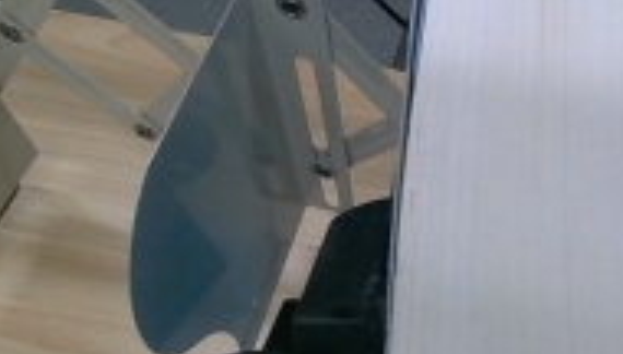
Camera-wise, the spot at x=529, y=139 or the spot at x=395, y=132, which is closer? That would be the spot at x=529, y=139.
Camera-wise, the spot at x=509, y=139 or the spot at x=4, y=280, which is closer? That would be the spot at x=509, y=139.
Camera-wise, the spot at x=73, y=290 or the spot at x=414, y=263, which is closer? That would be the spot at x=414, y=263.
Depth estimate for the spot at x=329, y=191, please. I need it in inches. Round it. Roughly 14 in.
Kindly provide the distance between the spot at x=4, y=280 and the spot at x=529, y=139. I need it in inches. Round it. Roughly 13 in in a straight line.
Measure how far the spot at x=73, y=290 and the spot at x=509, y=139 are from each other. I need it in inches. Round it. Roughly 12 in.
